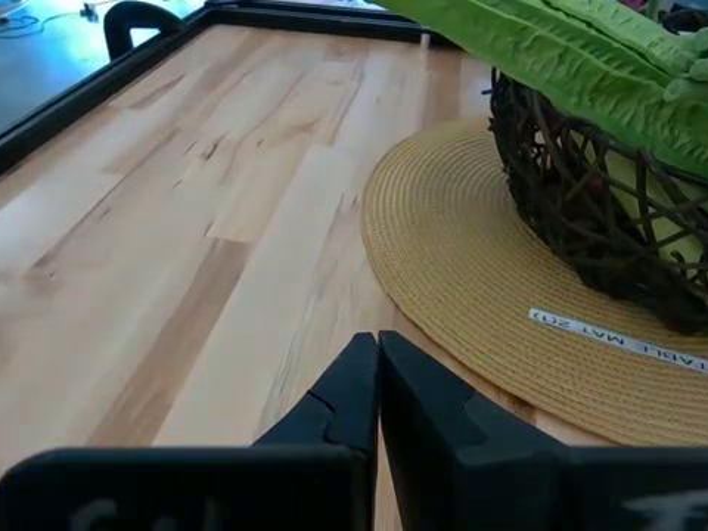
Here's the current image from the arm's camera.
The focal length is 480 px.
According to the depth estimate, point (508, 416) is 67 millimeters from the camera.
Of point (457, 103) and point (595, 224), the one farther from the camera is point (457, 103).
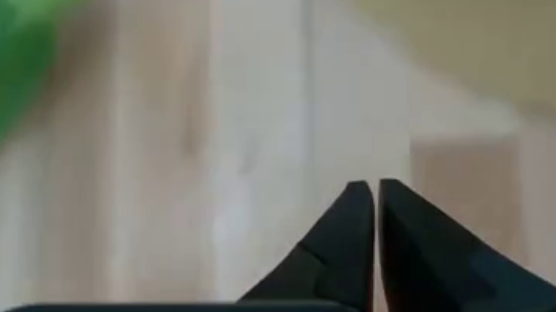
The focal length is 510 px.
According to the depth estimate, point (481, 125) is 212 millimeters from the camera.
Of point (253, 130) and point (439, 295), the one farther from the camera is point (253, 130).
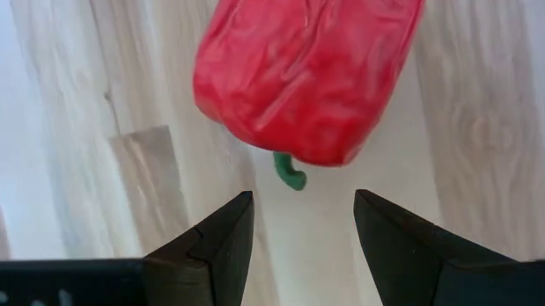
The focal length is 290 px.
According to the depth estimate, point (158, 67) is 162 millimeters from the camera.
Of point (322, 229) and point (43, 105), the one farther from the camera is point (43, 105).
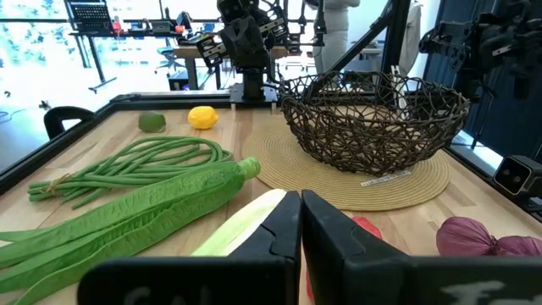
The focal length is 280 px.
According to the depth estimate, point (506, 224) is 339 millimeters from the camera.
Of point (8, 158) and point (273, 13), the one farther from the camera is point (8, 158).
